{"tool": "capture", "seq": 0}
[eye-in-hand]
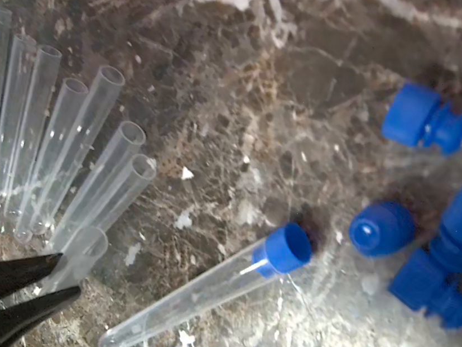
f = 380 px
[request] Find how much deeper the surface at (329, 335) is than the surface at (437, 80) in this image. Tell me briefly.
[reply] 2.4 centimeters.
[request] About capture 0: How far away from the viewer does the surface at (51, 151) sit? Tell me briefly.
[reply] Its depth is about 28.1 centimeters.
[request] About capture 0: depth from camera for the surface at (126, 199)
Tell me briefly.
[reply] Looks like 21.8 centimeters.
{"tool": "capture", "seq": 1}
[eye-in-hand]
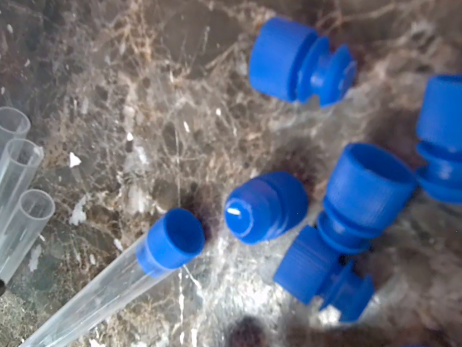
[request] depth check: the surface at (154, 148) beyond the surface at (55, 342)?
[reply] No.
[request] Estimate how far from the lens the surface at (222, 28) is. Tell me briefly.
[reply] Depth: 10.6 centimeters.
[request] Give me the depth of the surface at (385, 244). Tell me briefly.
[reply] Roughly 8.6 centimeters.
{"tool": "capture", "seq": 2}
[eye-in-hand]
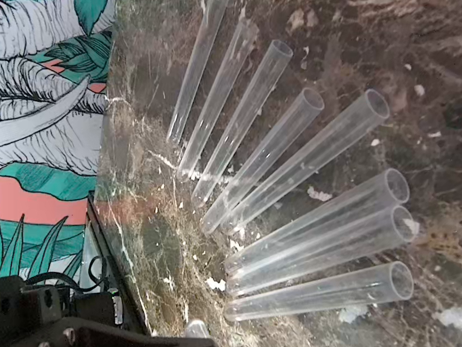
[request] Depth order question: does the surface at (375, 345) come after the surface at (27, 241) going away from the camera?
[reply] No.
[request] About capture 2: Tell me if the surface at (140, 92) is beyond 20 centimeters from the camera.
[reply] Yes.
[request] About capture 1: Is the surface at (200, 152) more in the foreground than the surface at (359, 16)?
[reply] No.
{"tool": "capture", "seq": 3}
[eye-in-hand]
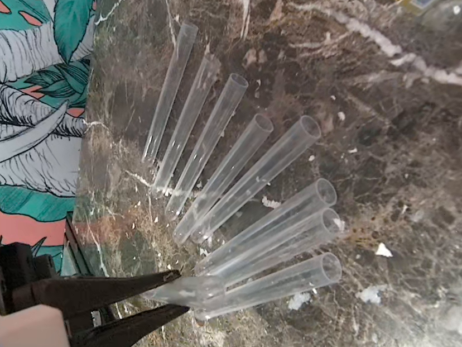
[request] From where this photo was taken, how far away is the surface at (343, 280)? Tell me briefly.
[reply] 19.9 centimeters.
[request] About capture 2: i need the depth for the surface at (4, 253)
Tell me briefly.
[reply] Somewhere near 71.9 centimeters.
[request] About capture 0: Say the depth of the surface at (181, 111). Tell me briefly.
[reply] 18.9 centimeters from the camera.
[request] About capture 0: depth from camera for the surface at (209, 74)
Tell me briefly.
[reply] The surface at (209, 74) sits about 17.5 centimeters away.
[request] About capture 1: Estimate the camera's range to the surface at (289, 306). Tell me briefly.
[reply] The camera is 10.4 centimeters from the surface at (289, 306).
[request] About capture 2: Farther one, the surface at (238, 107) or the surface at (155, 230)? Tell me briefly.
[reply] The surface at (155, 230) is more distant.
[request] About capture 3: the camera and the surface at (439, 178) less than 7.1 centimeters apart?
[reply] No.
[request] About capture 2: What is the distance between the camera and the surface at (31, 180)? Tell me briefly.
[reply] About 70.1 centimeters.
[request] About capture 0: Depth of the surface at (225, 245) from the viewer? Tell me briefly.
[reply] The camera is 17.1 centimeters from the surface at (225, 245).
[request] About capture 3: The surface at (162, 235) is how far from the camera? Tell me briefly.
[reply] Roughly 39.1 centimeters.
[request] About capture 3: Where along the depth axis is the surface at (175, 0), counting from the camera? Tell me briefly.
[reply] The surface at (175, 0) sits about 39.6 centimeters away.
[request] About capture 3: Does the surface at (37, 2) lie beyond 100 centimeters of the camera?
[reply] No.
